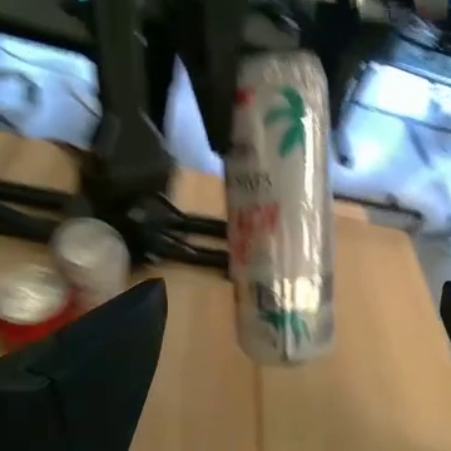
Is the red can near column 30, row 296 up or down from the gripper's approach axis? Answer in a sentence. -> You'd move down.
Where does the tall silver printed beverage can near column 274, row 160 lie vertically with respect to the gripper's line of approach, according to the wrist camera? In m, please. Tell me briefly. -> Target offset 0.017 metres up.
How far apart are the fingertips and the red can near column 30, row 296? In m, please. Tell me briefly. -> Approximately 0.297 metres.
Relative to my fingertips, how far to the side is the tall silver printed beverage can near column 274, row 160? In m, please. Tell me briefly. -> 0.011 metres to the left.
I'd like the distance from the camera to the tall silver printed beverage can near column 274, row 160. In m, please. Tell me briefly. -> 0.190 metres.
